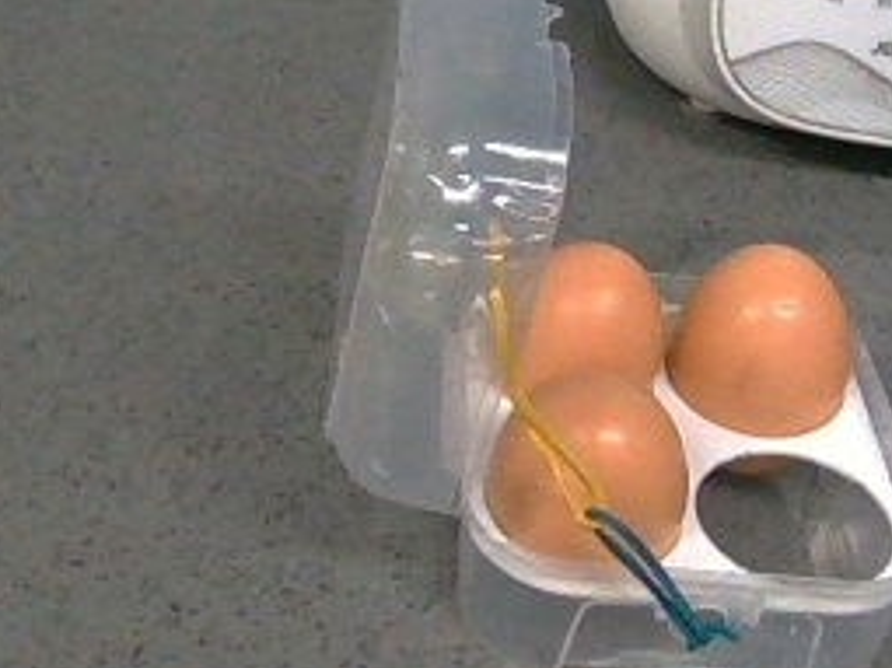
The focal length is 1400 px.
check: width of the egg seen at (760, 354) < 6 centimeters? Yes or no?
Yes

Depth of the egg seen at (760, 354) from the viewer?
Depth: 31.9 centimeters.

